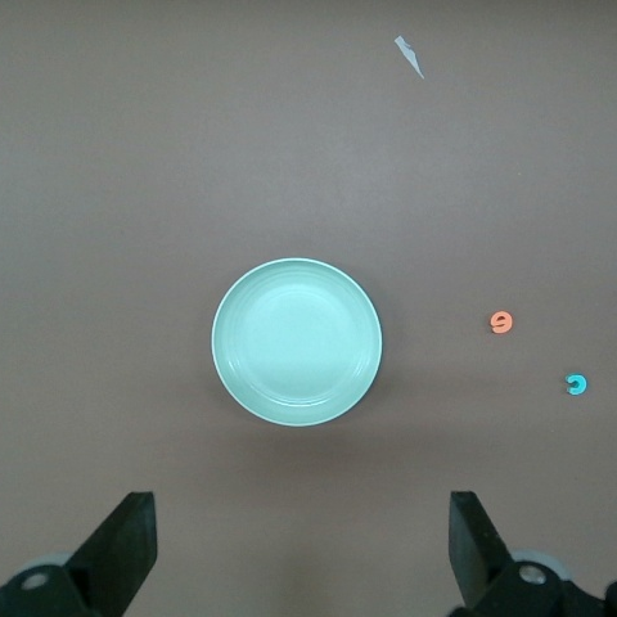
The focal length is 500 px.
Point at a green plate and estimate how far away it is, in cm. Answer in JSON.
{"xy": [296, 330], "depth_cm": 59.3}
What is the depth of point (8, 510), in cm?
63.3
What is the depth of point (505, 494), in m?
0.614
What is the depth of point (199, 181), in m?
0.582
